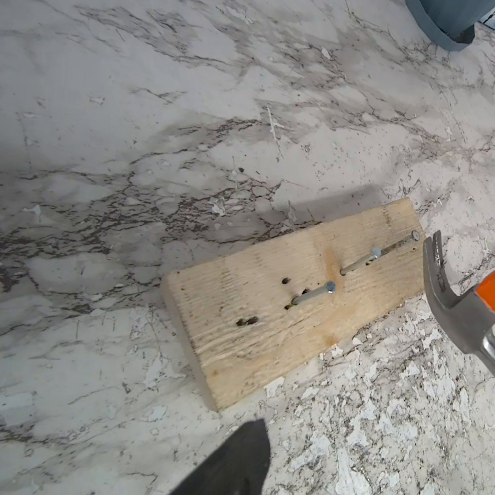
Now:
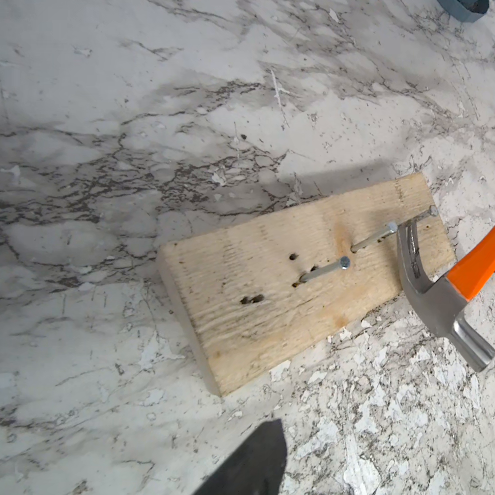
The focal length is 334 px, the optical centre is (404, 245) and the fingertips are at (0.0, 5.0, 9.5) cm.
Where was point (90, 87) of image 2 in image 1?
[103, 131]
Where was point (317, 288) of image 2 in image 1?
[308, 309]
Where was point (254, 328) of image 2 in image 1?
[248, 347]
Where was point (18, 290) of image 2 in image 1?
[36, 317]
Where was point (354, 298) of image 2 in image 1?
[343, 318]
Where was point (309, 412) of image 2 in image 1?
[302, 426]
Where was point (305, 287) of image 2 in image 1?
[297, 309]
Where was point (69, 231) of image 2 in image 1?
[82, 262]
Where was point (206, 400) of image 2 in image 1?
[205, 416]
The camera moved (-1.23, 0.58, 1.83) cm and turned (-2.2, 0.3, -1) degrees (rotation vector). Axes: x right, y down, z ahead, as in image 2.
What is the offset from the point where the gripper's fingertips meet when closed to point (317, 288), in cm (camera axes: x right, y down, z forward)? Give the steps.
Same point in image 1: (308, 309)
Lens distortion: small
With the camera's turn undone = (308, 309) rotated by (2.2, -0.3, 1) degrees = (306, 294)
Disparity in x = 306 − 317 = -11 px
Pixels from centre = 306 − 404 = -98 px
Depth = (focal length × move right − pixels from centre × move ahead) ÷ disparity = (334 × (-1.23) − (-98) × 1.83) ÷ (-11) = (-410.82 − (-179.34)) ÷ (-11) = -231.48 ÷ (-11) = 21.0 cm
Right of the camera ≈ -5.5 cm
Down from the camera ≈ 2.5 cm
Offset = (right, down, depth) − fingertips = (-5.5, 2.5, 21.0) − (0.0, 5.0, 9.5) = (-5.5, -2.5, 11.5) cm
Between the fingers? no
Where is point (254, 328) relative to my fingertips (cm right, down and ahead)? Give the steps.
Same point in image 1: (248, 347)
Lens distortion: small
With the camera's turn undone = (248, 347) rotated by (2.2, -0.3, 1) degrees = (246, 331)
Disparity in x = 246 − 254 = -8 px, too small to triangulate
Depth ≈ 18.5 cm
Right of the camera ≈ -8.4 cm
Down from the camera ≈ 4.3 cm
Offset = (right, down, depth) − fingertips = (-8.4, 4.3, 18.5) − (0.0, 5.0, 9.5) = (-8.4, -0.7, 9.0) cm
Between the fingers? no
